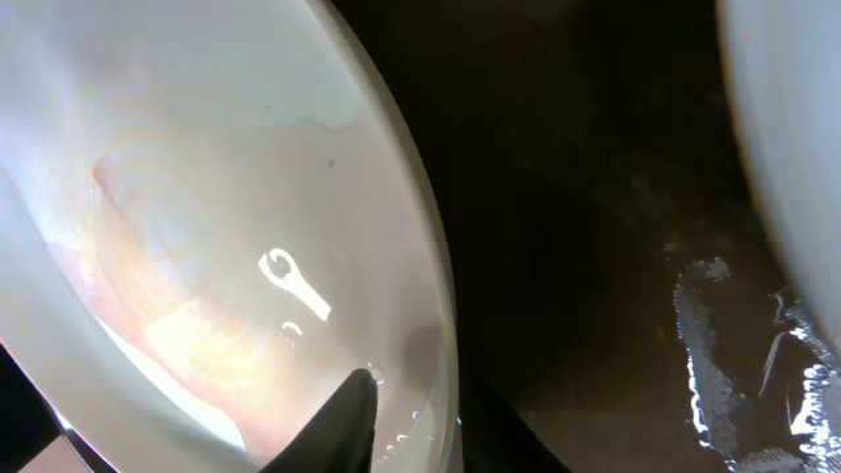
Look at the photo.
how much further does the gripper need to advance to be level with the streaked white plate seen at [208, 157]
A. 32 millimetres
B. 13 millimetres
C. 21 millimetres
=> A. 32 millimetres
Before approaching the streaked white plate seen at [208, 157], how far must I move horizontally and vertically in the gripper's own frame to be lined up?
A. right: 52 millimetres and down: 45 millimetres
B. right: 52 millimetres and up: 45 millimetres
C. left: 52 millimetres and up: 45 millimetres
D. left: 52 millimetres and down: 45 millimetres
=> C. left: 52 millimetres and up: 45 millimetres
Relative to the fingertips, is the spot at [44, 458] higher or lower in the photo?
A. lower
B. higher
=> A. lower
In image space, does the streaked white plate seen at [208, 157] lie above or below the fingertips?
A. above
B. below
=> A. above
